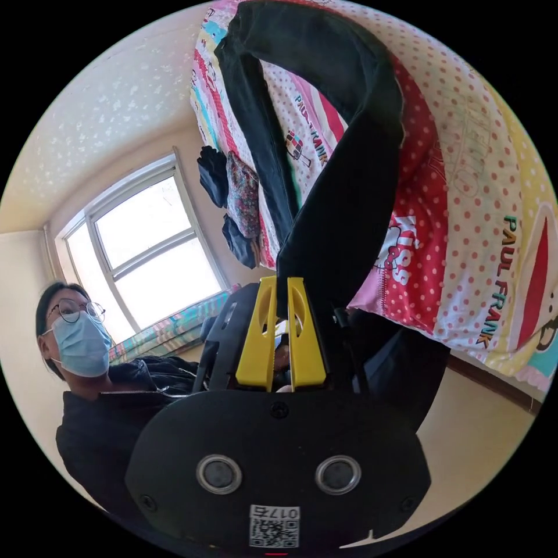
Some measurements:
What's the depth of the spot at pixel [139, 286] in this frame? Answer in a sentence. From the viewpoint of this photo, the spot at pixel [139, 286] is 1.31 m away.
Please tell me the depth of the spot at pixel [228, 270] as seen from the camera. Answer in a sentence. The spot at pixel [228, 270] lies at roughly 1.58 m from the camera.
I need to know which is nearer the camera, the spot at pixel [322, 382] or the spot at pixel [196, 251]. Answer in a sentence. The spot at pixel [322, 382] and the spot at pixel [196, 251] differ in depth, and the closer of them is the spot at pixel [322, 382].
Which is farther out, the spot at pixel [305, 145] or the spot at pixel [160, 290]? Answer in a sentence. From the camera's viewpoint, the farther of the spot at pixel [305, 145] and the spot at pixel [160, 290] is the spot at pixel [160, 290].
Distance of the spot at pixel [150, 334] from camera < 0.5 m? no
